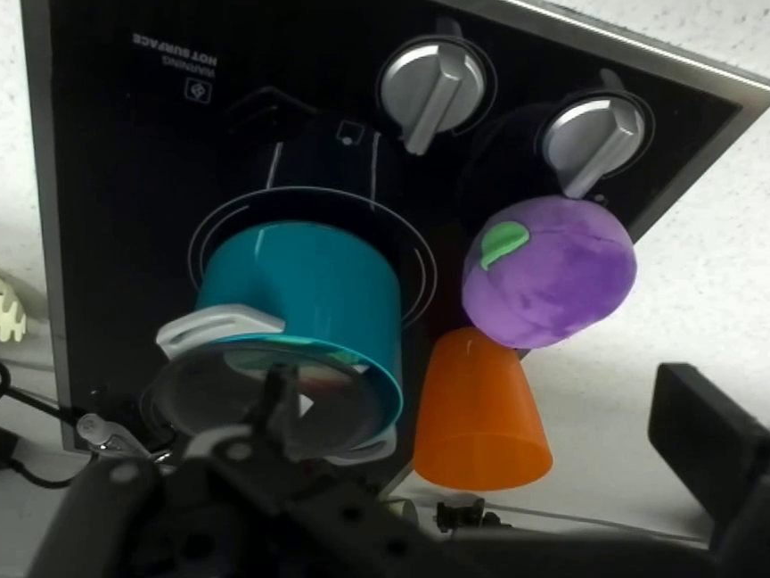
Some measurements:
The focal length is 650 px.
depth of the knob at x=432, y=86 Estimated at 26.0 cm.
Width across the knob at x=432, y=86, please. Approximately 4.4 cm.
